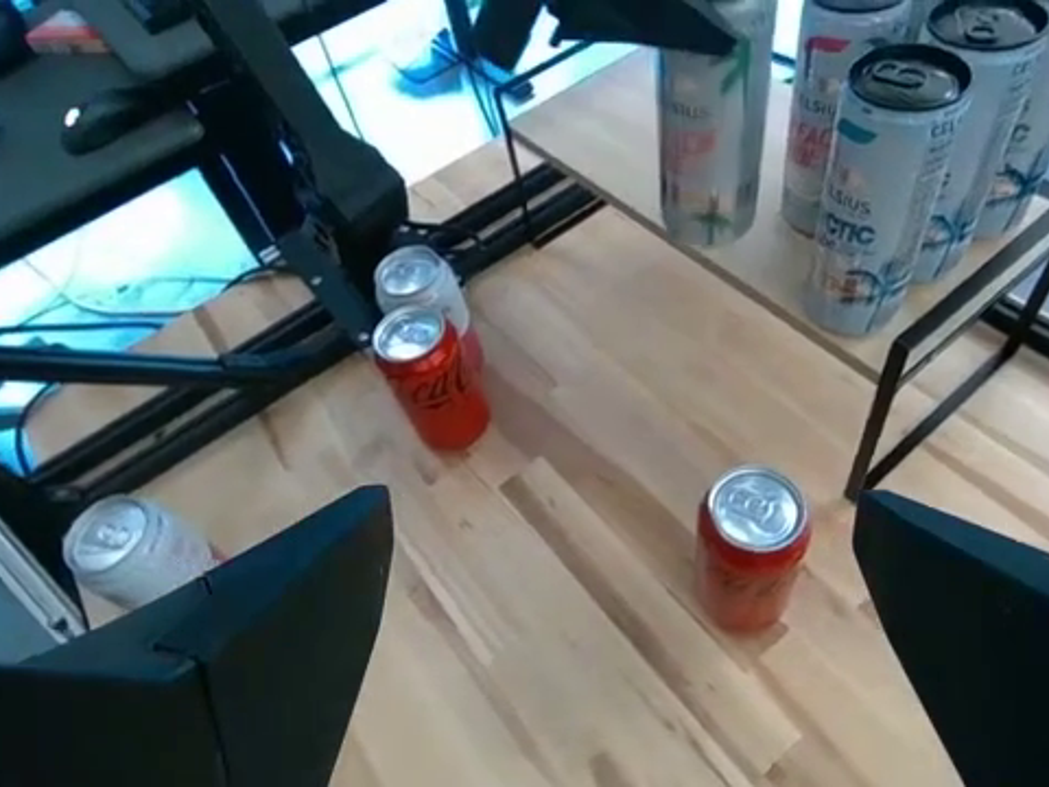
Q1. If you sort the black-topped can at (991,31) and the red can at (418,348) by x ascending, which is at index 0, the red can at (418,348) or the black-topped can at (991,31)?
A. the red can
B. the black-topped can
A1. A

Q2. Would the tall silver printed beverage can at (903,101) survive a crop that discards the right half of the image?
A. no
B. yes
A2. A

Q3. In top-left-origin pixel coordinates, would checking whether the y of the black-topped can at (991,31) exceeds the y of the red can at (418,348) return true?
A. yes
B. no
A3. B

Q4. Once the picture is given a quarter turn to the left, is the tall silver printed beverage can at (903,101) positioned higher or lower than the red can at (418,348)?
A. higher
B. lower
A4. A

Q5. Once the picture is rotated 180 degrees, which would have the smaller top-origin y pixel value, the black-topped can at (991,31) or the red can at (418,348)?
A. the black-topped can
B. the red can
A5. B

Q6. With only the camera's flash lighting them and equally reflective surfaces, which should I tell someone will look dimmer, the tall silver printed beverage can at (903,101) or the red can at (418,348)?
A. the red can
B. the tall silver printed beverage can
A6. A

